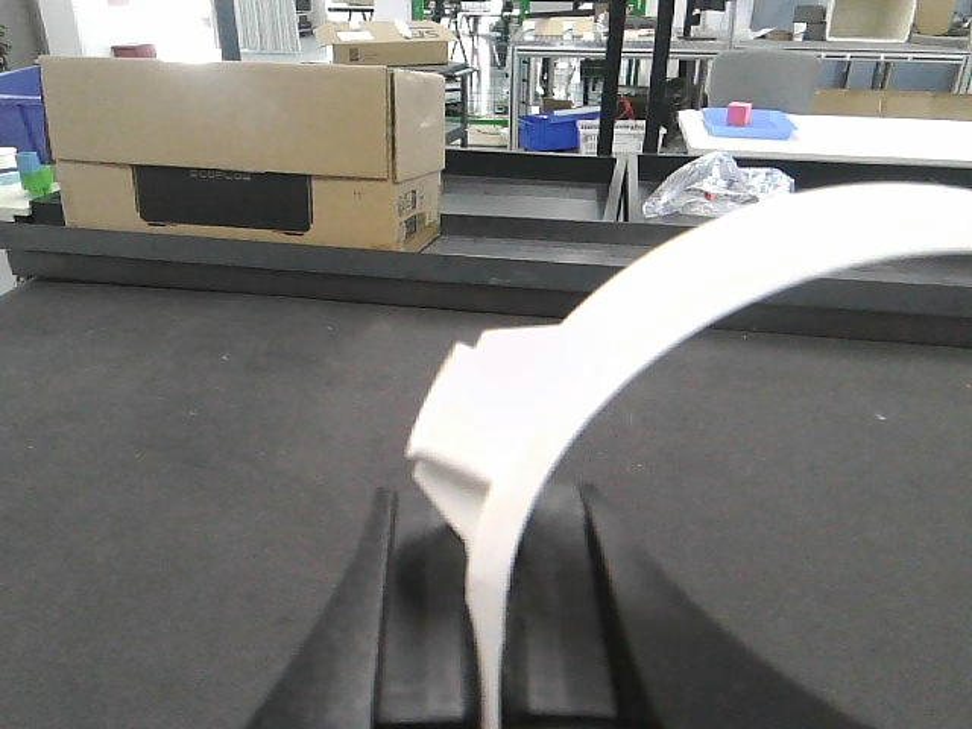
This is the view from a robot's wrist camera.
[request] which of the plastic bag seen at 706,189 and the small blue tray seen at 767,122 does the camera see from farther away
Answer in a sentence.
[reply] Between the plastic bag seen at 706,189 and the small blue tray seen at 767,122, the one lying at greater depth is the small blue tray.
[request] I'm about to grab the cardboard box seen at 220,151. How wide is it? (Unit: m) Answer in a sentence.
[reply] Edge to edge, the cardboard box seen at 220,151 spans 0.22 m.
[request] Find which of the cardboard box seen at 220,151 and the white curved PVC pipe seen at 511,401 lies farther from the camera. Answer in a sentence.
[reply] Of the cardboard box seen at 220,151 and the white curved PVC pipe seen at 511,401, the more distant from the viewpoint is the cardboard box.
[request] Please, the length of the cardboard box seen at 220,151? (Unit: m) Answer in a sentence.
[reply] End to end, the cardboard box seen at 220,151 spans about 0.51 m.
